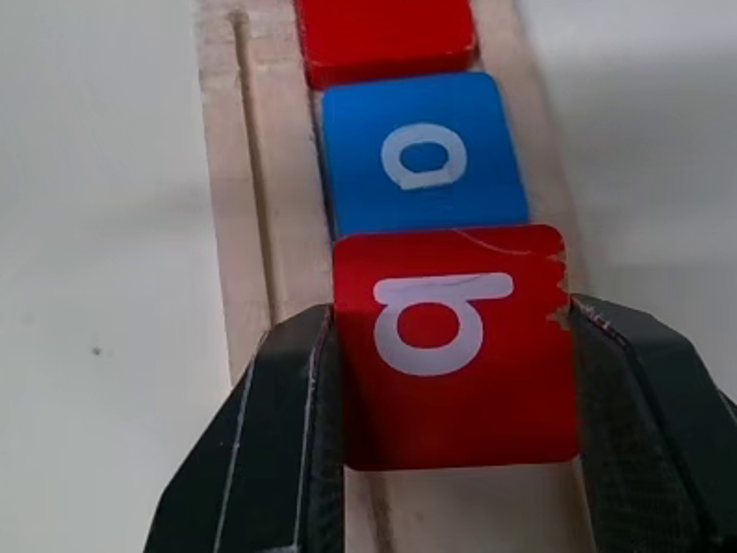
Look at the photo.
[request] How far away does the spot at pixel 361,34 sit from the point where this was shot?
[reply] Looks like 13.8 cm.
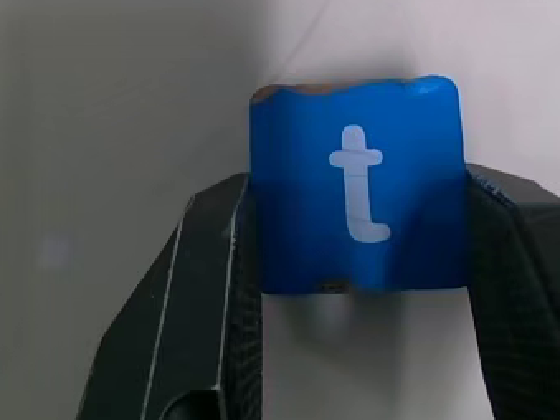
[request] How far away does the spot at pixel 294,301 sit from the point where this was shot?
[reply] Looks like 11.3 cm.
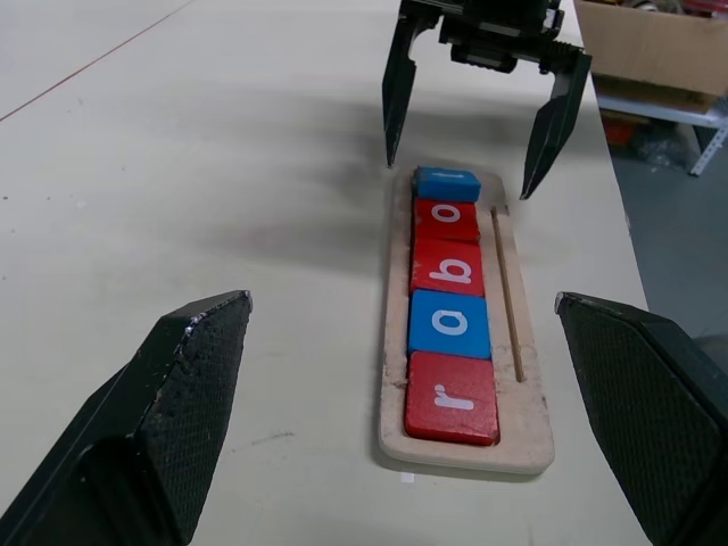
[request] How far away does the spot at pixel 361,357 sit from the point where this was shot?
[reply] Looks like 18.4 cm.
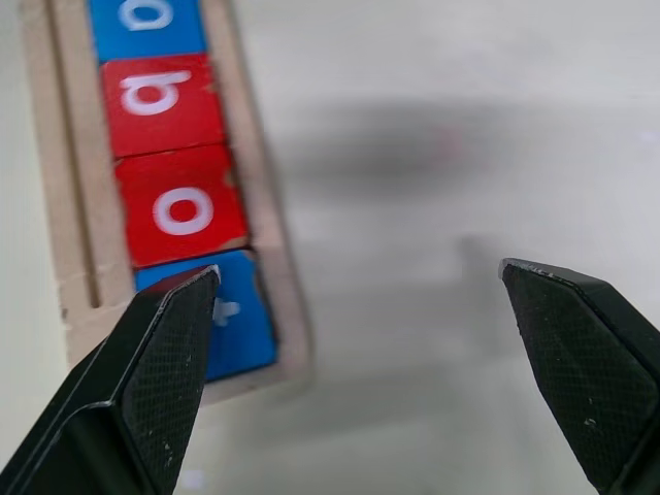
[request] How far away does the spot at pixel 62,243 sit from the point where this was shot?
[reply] Looks like 12.4 cm.
